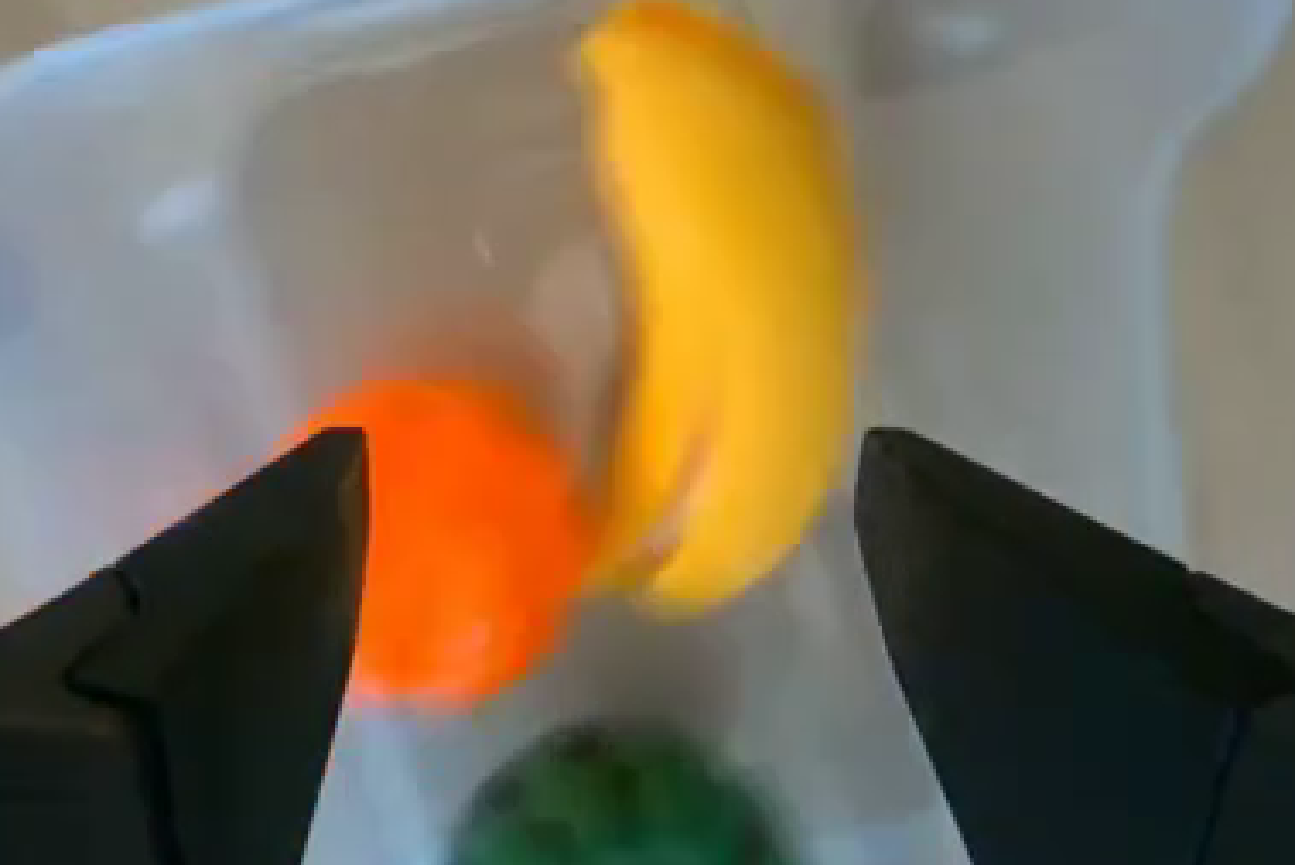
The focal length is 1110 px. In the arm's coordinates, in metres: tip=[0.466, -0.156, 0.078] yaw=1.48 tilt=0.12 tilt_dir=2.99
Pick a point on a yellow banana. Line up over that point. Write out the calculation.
Yellow banana: at (726, 285)
Spot straight below the gripper: (593, 298)
Error right in the image ≈ 0.015 m
Error up in the image ≈ 0.011 m
Image right, in the arm's axes = (cos(yaw), sin(yaw)) = (cos(1.48), sin(1.48)) = (0.091, 0.996)
Image up, in the arm's axes = (-sin(yaw), cos(yaw)) = (-0.996, 0.091)
Move = error right · image right + error up · image up = 0.015 · (0.091, 0.996) + 0.011 · (-0.996, 0.091) = (-0.010, 0.016) m
Target = tip + move = (0.466, -0.156) + (-0.010, 0.016) = (0.456, -0.140) m
Distance to move = √((-0.010)² + 0.016²) = 0.019 m
Lined up before moving (within 0.02 m)? 0.019 < 0.02, so yes
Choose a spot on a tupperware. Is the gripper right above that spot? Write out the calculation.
Tupperware: at (49, 182)
Spot straight below the gripper: (593, 298)
Error right in the image ≈ -0.090 m
Error up in the image ≈ 0.020 m
Image right, in the arm's axes = (cos(yaw), sin(yaw)) = (cos(1.48), sin(1.48)) = (0.091, 0.996)
Image up, in the arm's axes = (-sin(yaw), cos(yaw)) = (-0.996, 0.091)
Move = error right · image right + error up · image up = -0.090 · (0.091, 0.996) + 0.020 · (-0.996, 0.091) = (-0.028, -0.088) m
Target = tip + move = (0.466, -0.156) + (-0.028, -0.088) = (0.438, -0.244) m
Distance to move = √((-0.028)² + (-0.088)²) = 0.092 m
Lined up (within 0.02 m)? 0.092 ≥ 0.02, so no
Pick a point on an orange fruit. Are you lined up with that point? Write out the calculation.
Orange fruit: at (442, 535)
Spot straight below the gripper: (593, 298)
Error right in the image ≈ -0.023 m
Error up in the image ≈ -0.024 m
Image right, in the arm's axes = (cos(yaw), sin(yaw)) = (cos(1.48), sin(1.48)) = (0.091, 0.996)
Image up, in the arm's axes = (-sin(yaw), cos(yaw)) = (-0.996, 0.091)
Move = error right · image right + error up · image up = -0.023 · (0.091, 0.996) + (-0.024) · (-0.996, 0.091) = (0.022, -0.025) m
Target = tip + move = (0.466, -0.156) + (0.022, -0.025) = (0.488, -0.181) m
Distance to move = √(0.022² + (-0.025)²) = 0.033 m
Lined up (within 0.02 m)? 0.033 ≥ 0.02, so no
